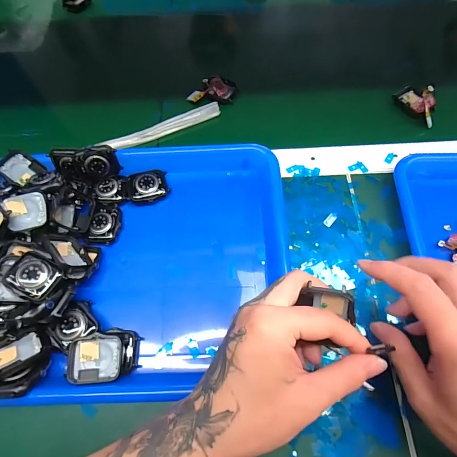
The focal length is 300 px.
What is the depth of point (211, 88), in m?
0.41
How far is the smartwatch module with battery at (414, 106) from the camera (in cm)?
38.9
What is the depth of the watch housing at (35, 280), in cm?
26.9
